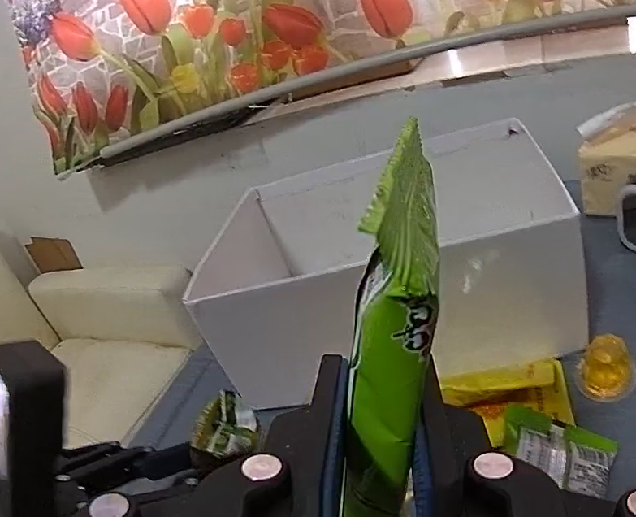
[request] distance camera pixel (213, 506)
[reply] Maybe 6.7 centimetres.
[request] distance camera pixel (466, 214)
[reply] Maybe 50.5 centimetres.
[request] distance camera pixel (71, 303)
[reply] Maybe 119.2 centimetres.
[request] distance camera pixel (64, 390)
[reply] Maybe 19.0 centimetres.
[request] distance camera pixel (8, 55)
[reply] Maybe 91.1 centimetres.
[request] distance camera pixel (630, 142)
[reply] Maybe 40.4 centimetres.
